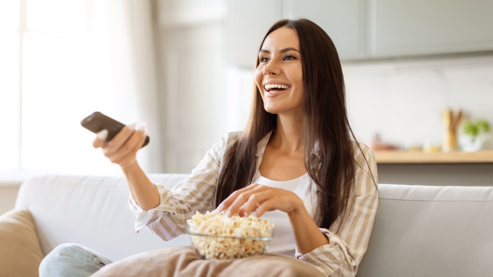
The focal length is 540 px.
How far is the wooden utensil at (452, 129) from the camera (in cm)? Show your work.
Edges: (452, 110), (447, 151)
True size ≈ 27.6 cm
Size in pixels = √((452 - 447)² + (151 - 110)²) = 41 px
Depth = focal length · true size / size in pixels = 540 · 27.6 / 41 = 363.5 cm
